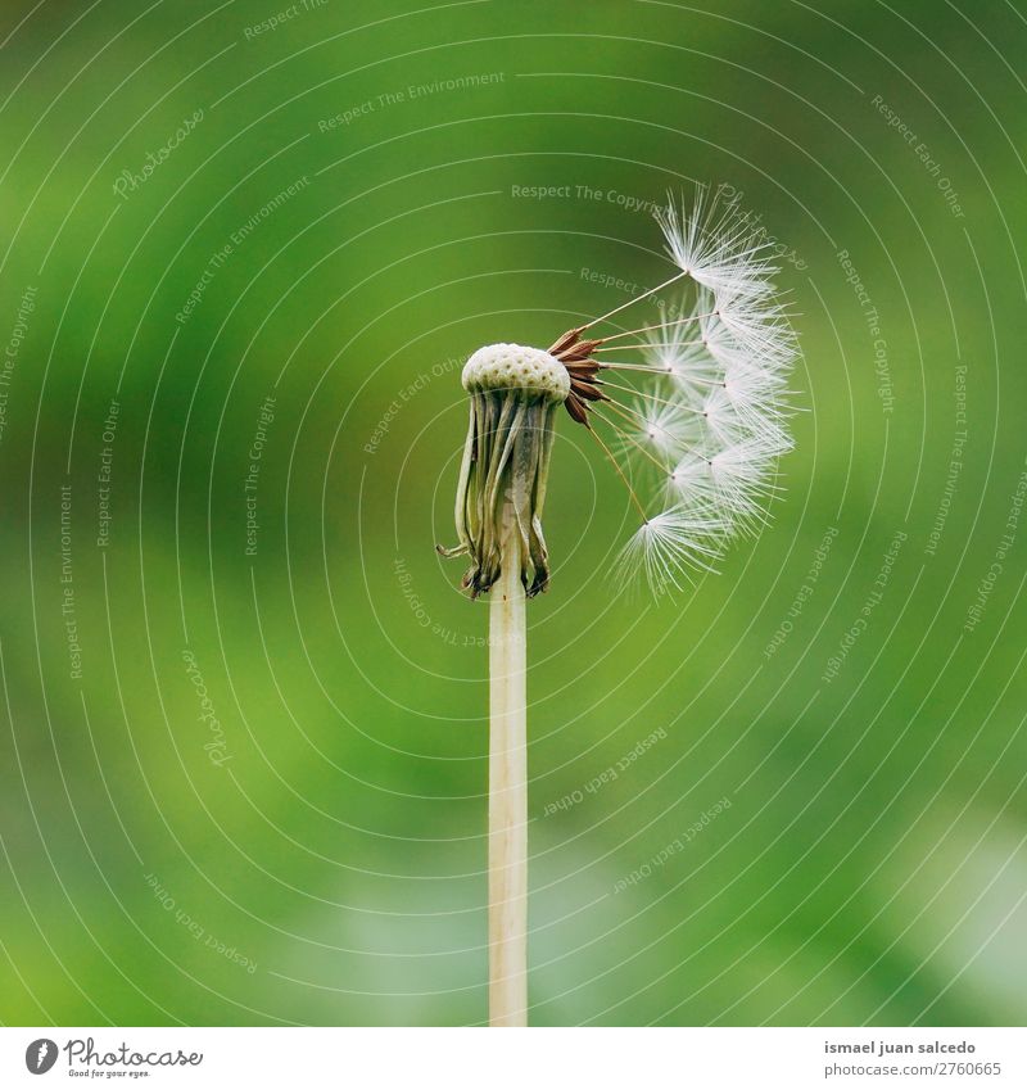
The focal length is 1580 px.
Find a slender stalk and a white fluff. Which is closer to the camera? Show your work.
Slender stalk: pixel (509, 786), depth ~ 13.5 cm
White fluff: pixel (710, 397), depth ~ 15.7 cm
Compare the depths: 13.5 < 15.7
Closer: slender stalk
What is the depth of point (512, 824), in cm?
13.5
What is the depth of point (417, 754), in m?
0.176
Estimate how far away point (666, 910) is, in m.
0.173
